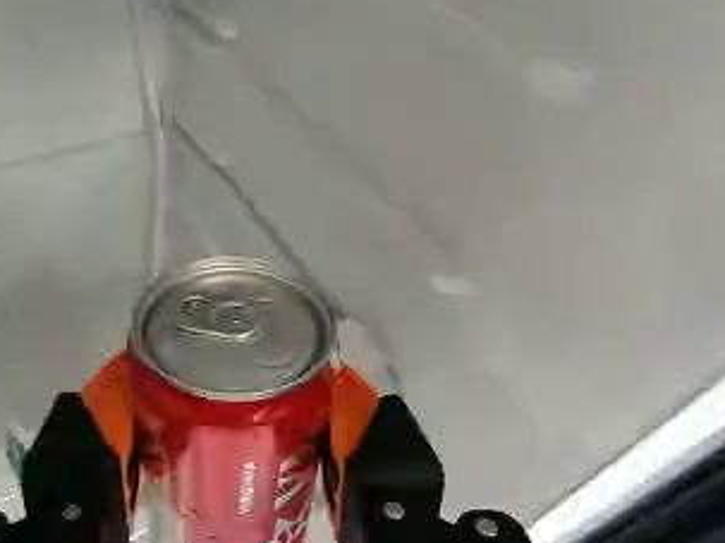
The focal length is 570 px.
How far away does the red can seen at (230,525) sit from the point where this was shot? Report lengths in m.
0.153m.

What's the straight distance from point (647,139) over to the red can seen at (230,525)? Report lengths in m.
0.151m.

distance from camera to point (455,431)? Report lengths in m.
0.272m.

At what distance from the camera does point (307,448) appear? Report lengths in m.
0.148m.

Note to self: check how much farther point (647,139) is from the camera than point (180,307). Report lengths in m.
0.022m.

